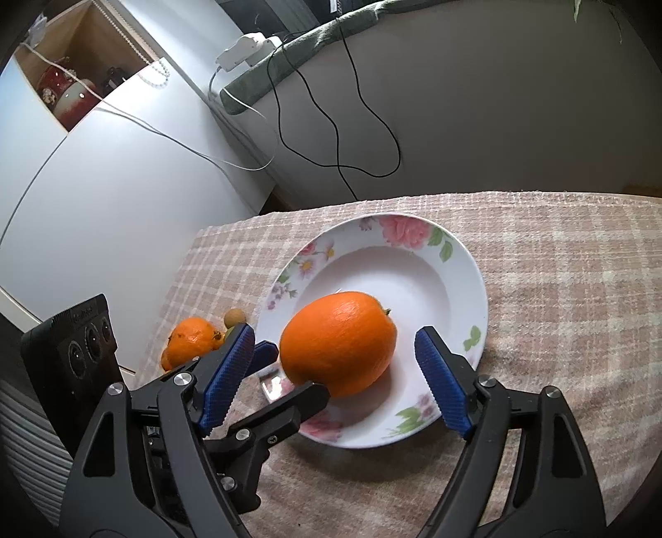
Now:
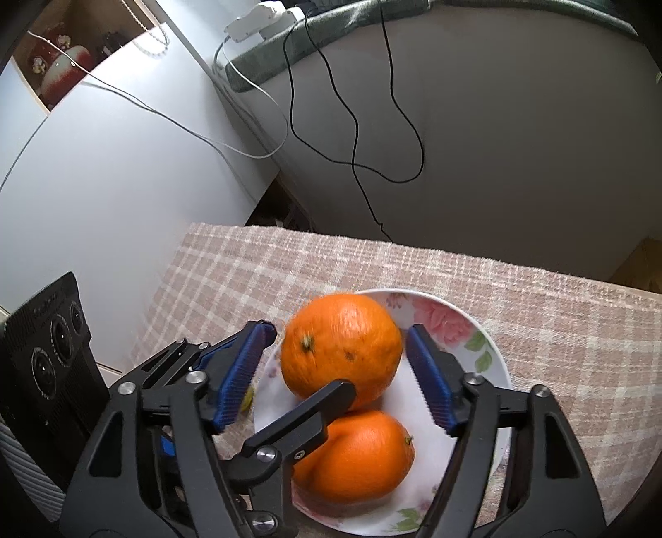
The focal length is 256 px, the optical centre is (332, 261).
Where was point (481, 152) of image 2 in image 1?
[447, 135]
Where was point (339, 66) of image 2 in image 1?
[315, 80]
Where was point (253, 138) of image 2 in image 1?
[248, 156]
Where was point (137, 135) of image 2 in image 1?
[147, 153]
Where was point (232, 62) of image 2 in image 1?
[225, 88]
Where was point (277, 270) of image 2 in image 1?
[276, 241]
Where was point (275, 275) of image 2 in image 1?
[274, 245]
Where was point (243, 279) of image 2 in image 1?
[247, 256]
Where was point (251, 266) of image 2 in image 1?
[253, 245]
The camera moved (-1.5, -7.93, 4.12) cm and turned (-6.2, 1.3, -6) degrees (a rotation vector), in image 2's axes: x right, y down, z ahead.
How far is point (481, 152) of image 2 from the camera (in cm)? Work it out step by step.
In image 1: (447, 135)
Lens distortion: too large to triangulate
Depth ≈ 36.4 cm
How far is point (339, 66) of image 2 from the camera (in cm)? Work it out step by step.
In image 1: (315, 80)
Lens distortion: too large to triangulate
Depth ≈ 31.5 cm
